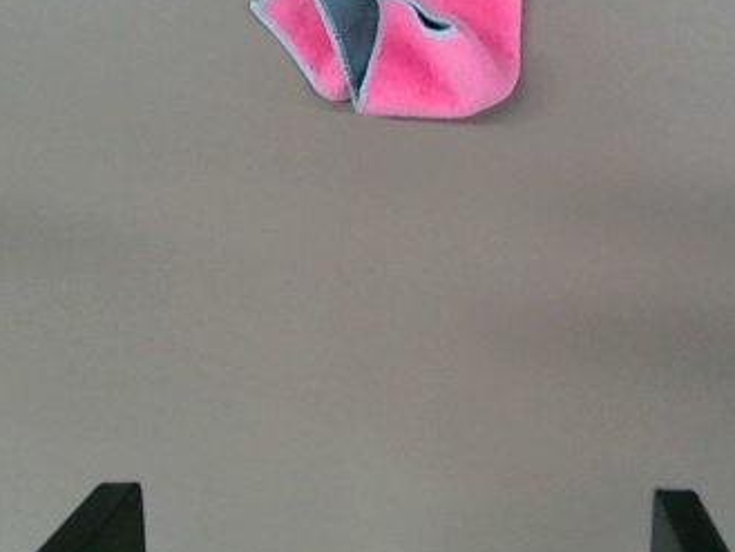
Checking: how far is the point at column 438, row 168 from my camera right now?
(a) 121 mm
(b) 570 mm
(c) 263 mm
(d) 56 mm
b
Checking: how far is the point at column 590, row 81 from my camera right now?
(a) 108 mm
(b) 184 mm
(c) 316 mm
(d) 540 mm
d
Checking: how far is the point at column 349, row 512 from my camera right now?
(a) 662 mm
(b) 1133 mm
a
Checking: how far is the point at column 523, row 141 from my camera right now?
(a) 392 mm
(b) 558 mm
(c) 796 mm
b
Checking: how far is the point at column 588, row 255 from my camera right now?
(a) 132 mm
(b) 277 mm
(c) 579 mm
c
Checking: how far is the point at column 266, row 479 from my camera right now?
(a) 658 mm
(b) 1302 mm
a
